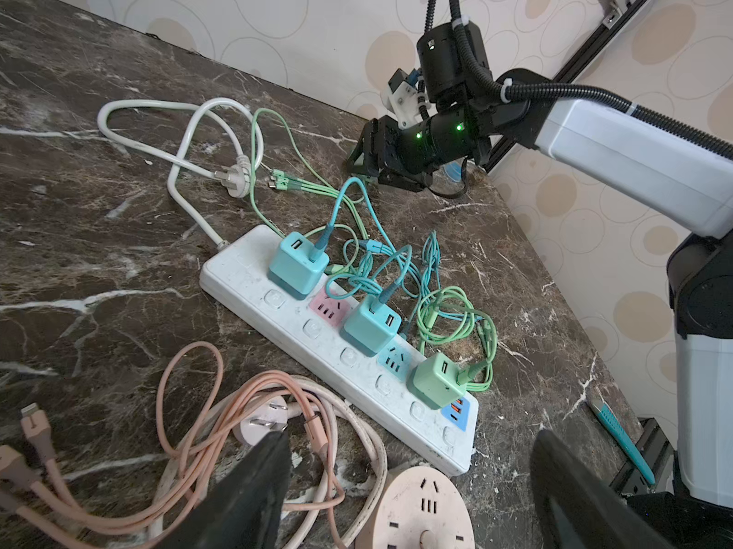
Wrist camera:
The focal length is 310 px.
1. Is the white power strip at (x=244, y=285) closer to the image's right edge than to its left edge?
No
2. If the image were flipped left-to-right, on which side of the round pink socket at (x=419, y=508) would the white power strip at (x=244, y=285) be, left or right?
Right
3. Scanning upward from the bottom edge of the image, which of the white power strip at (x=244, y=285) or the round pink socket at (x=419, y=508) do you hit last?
The white power strip
